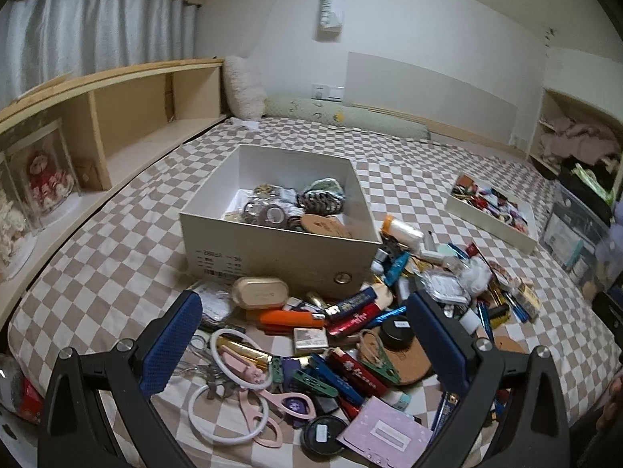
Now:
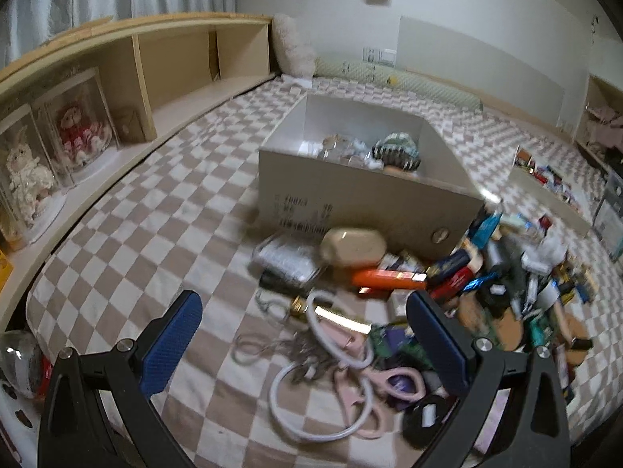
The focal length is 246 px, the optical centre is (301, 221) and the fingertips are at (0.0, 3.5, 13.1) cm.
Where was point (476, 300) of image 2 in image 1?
[377, 335]
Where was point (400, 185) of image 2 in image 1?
[298, 238]
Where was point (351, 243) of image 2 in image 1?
[253, 289]
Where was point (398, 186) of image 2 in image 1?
[297, 240]
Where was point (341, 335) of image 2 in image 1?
[241, 364]
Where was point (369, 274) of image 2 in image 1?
[273, 314]
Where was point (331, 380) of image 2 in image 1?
[237, 398]
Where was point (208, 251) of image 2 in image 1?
[149, 294]
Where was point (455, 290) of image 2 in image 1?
[357, 326]
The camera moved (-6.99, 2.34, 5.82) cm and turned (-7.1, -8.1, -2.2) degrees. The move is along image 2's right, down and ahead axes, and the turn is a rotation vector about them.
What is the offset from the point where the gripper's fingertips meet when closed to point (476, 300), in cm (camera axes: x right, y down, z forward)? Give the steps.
In image 1: (377, 335)
Lens distortion: too large to triangulate
Depth by eye ≈ 22.6 cm
Right of the camera ≈ 20.7 cm
Down from the camera ≈ 9.4 cm
From the fingertips = (right, down, depth) − fingertips = (20.7, 9.4, 22.6) − (0.0, 3.5, 13.1) = (20.7, 5.9, 9.5) cm
If I closed now, would that point be between the fingertips? no
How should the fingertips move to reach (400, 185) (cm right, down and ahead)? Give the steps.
In image 1: (298, 238)
Lens distortion: too large to triangulate
Depth by eye ≈ 23.4 cm
Right of the camera ≈ 10.0 cm
Down from the camera ≈ -3.7 cm
From the fingertips = (right, down, depth) − fingertips = (10.0, -3.7, 23.4) − (0.0, 3.5, 13.1) = (10.0, -7.2, 10.3) cm
If I closed now, would that point be between the fingertips? no
